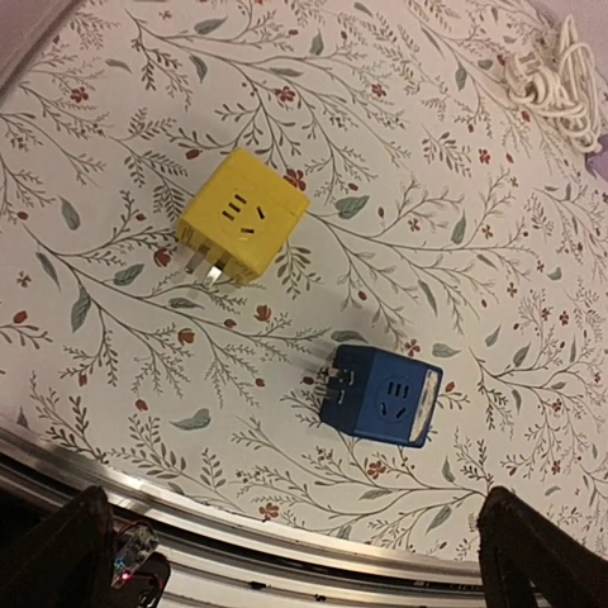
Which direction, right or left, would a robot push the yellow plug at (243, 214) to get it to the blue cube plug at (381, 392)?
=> Right
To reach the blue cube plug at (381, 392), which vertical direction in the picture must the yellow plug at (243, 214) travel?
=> Down
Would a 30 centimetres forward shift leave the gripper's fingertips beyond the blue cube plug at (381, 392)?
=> Yes
